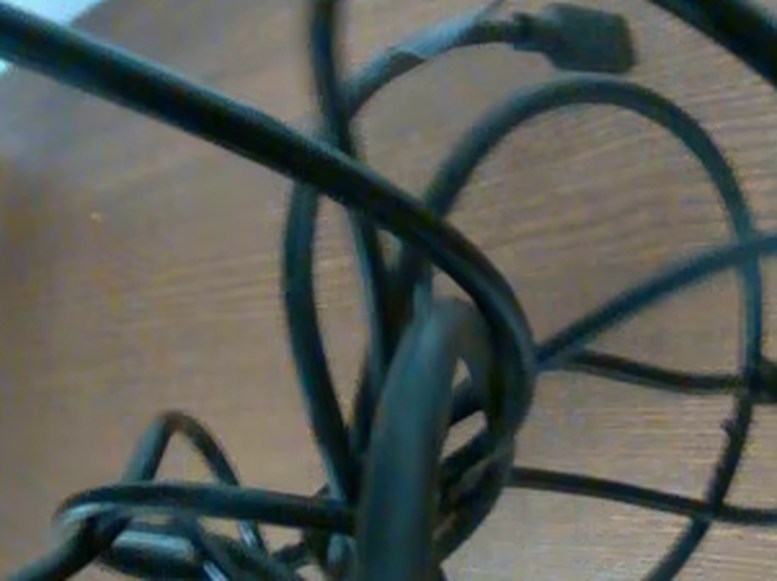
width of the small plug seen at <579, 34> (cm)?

About 2.6 cm across.

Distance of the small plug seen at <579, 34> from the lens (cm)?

Estimated at 32.4 cm.

